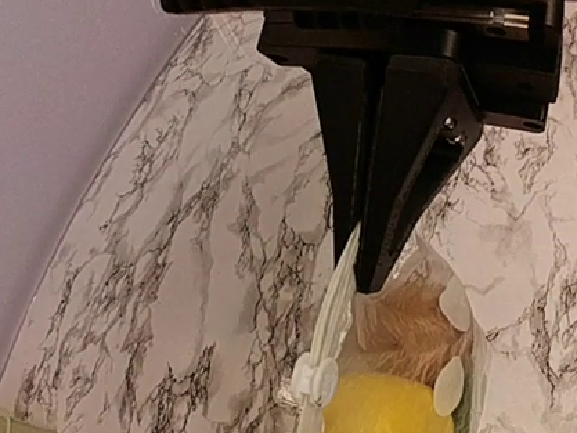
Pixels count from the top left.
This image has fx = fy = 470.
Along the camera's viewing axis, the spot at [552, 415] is 30.1 centimetres out.
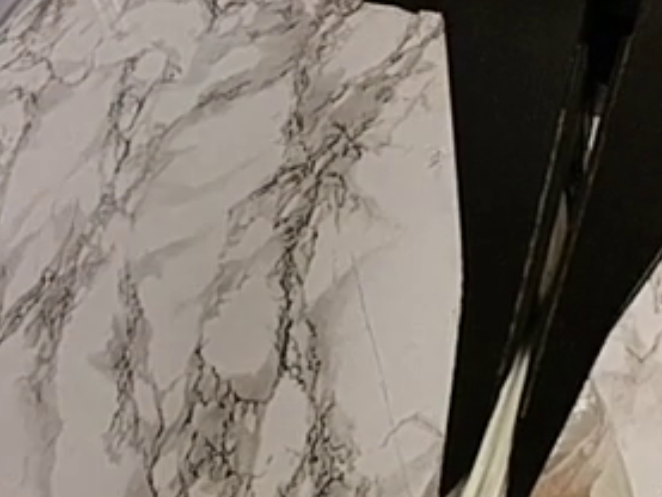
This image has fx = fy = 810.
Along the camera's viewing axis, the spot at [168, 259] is 48.4 centimetres out.
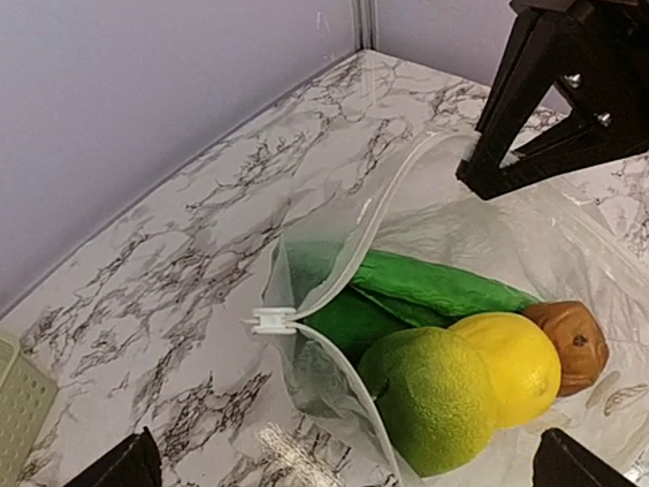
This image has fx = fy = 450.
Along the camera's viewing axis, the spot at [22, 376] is 35.2 centimetres out.
